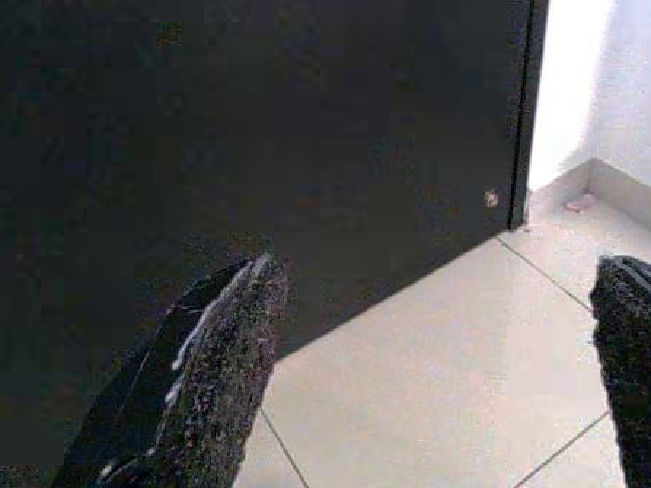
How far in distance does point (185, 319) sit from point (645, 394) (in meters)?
0.067

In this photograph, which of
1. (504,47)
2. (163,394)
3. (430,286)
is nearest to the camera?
(163,394)

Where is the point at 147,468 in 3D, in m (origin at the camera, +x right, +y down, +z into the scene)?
(-0.019, 0.024, 0.068)

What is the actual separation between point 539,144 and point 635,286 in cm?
110.9

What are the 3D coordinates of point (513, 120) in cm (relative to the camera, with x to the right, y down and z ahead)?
(32.9, -21.7, 102.0)

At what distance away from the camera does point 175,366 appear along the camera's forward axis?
0.254 feet

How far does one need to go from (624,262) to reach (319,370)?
3.159 ft

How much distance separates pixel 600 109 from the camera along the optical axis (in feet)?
3.792

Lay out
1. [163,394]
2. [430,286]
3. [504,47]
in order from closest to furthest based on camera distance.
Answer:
[163,394] < [504,47] < [430,286]

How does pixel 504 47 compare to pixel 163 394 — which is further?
pixel 504 47

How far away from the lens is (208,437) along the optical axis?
0.268ft

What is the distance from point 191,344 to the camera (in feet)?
0.265

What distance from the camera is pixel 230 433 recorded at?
9.0 cm

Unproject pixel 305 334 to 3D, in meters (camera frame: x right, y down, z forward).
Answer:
(-0.034, 0.155, 1.047)

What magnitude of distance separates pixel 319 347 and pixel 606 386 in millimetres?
988

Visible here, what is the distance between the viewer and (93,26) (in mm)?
592

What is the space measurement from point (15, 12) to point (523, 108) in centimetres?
78.2

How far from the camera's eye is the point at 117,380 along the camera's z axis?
0.079 meters

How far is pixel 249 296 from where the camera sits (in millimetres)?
99

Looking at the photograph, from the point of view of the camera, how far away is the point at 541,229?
4.023ft

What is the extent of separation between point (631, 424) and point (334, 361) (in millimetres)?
972
